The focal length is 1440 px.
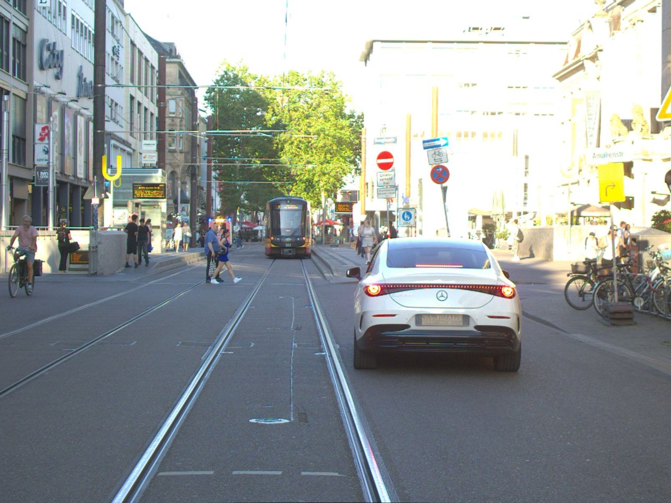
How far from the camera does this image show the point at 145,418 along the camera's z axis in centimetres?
1167

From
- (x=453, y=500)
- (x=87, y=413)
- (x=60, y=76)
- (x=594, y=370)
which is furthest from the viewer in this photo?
(x=60, y=76)

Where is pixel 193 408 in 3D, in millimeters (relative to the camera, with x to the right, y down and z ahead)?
(-1239, 1361, 12538)

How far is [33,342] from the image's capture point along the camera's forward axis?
1934cm

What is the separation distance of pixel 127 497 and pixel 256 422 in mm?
3138

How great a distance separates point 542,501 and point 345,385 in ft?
20.6

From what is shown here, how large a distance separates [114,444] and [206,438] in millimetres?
746

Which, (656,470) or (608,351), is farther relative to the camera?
(608,351)

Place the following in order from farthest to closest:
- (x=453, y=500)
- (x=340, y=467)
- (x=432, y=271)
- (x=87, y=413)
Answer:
1. (x=432, y=271)
2. (x=87, y=413)
3. (x=340, y=467)
4. (x=453, y=500)

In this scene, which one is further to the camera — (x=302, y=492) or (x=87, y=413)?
(x=87, y=413)

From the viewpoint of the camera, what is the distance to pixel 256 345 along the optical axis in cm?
1917

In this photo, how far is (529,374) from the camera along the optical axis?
50.3ft

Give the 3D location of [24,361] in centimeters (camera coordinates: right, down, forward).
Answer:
(-359, 126, 1655)

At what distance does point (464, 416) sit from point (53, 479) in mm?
4310

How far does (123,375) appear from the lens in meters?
15.0

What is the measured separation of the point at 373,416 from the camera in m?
11.9

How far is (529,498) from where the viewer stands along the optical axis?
27.2 feet

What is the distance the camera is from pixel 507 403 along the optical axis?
43.0 feet

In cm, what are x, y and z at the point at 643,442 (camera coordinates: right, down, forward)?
(228, 141, 1069)

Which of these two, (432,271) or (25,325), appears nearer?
(432,271)

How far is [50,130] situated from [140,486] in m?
66.0

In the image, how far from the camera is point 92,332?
21.1 m

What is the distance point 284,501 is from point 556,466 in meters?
2.27
